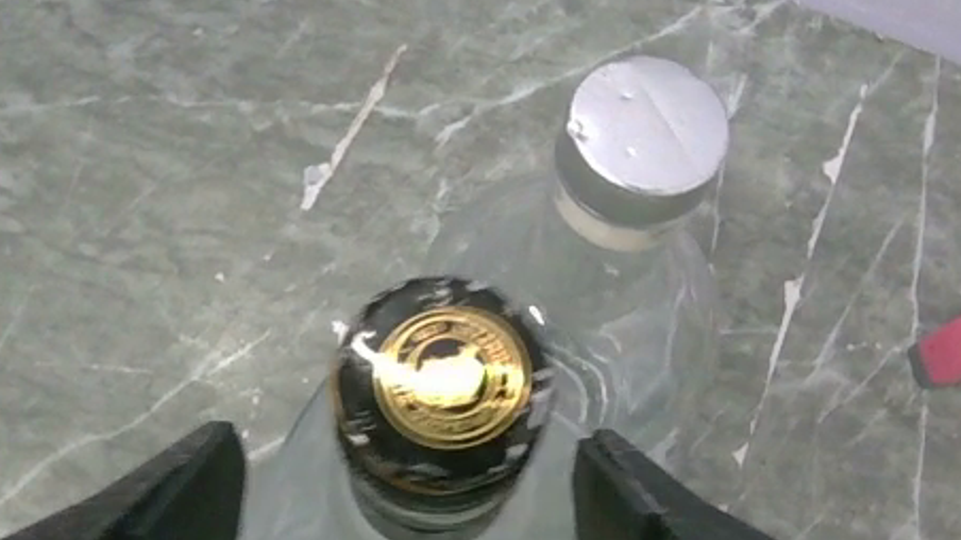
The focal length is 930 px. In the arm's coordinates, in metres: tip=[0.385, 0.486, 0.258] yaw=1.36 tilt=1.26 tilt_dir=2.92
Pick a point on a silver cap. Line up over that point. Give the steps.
Silver cap: at (641, 128)
Going straight down, the gripper lands at: (408, 451)
Offset right in the image: about 0.044 m
Offset up in the image: about 0.067 m
Image right, in the arm's axes = (cos(yaw), sin(yaw)) = (cos(1.36), sin(1.36)) = (0.209, 0.978)
Image up, in the arm's axes = (-sin(yaw), cos(yaw)) = (-0.978, 0.209)
Move = offset right * image right + offset up * image up = 0.044 * (0.209, 0.978) + 0.067 * (-0.978, 0.209) = (-0.056, 0.057) m
Target = tip + move = (0.385, 0.486) + (-0.056, 0.057) = (0.329, 0.543) m
Distance to move = sqrt((-0.056)^2 + 0.057^2) = 0.080 m
Already lined up (within 0.02 m)? 0.080 >= 0.02, so no
